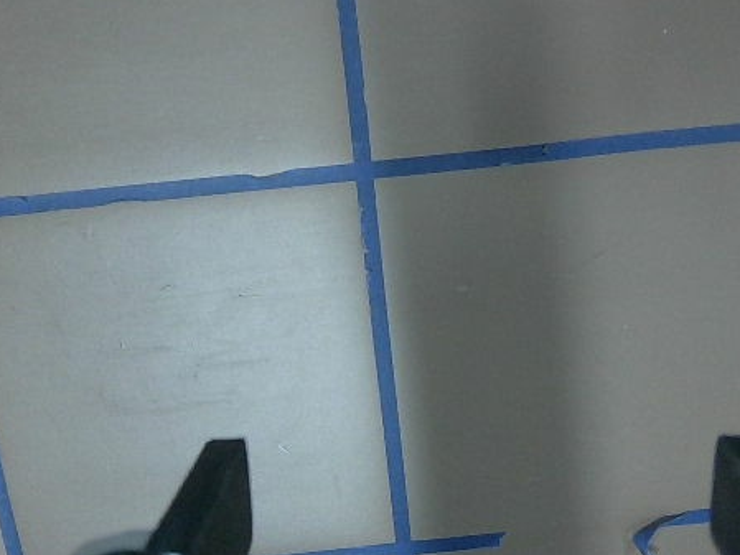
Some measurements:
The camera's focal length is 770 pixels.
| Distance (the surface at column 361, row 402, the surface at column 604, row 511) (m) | 0.167 |
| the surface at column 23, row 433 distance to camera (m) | 0.470 |
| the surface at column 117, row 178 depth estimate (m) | 0.431 |
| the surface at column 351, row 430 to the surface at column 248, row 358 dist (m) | 0.075 |
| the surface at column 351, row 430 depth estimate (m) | 0.464 |
